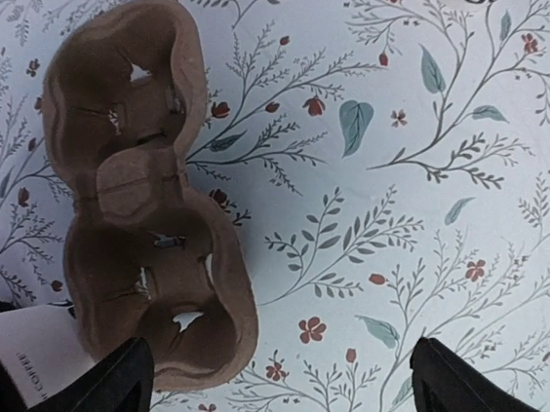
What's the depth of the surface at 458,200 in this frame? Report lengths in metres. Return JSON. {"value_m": 0.174}
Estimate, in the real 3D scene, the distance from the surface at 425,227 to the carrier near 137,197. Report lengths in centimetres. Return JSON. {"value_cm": 15.5}
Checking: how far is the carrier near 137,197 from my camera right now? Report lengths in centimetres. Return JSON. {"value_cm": 15.1}
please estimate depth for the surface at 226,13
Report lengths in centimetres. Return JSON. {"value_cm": 19.1}
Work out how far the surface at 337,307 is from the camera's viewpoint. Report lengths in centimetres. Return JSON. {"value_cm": 18.3}
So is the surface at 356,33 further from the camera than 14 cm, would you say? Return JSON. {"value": true}
